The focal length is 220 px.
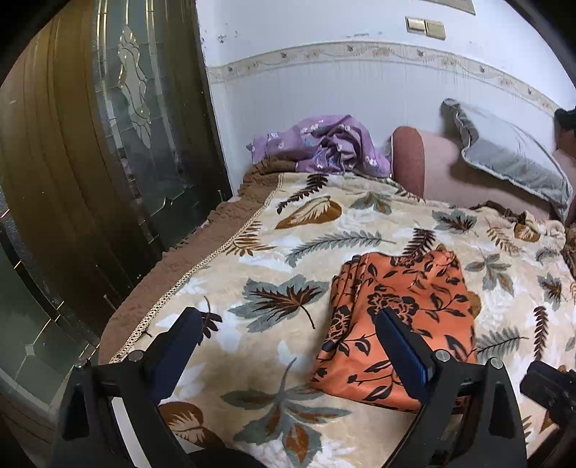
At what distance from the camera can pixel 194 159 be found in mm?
944

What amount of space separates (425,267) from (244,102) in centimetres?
108.1

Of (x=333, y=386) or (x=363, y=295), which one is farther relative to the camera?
(x=363, y=295)

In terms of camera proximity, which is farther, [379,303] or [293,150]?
[293,150]

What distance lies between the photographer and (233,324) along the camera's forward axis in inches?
13.00

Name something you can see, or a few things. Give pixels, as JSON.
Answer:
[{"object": "orange cloth", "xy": [400, 309]}]

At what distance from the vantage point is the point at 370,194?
1.906ft

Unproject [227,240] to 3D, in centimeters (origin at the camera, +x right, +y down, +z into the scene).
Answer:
(-14.7, -1.4, 52.7)

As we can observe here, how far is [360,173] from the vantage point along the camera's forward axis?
0.665 meters

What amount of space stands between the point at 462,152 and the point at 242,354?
0.760 meters

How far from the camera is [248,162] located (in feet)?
3.766

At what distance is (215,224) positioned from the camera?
58.8 centimetres

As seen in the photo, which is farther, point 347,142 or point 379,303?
point 347,142

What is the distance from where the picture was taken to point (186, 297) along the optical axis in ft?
1.257

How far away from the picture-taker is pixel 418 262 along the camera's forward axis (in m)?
0.330

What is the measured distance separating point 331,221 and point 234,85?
36.28 inches

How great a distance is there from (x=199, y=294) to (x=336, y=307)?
0.250 meters

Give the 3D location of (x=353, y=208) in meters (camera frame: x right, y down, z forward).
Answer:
(0.180, -0.102, 0.571)
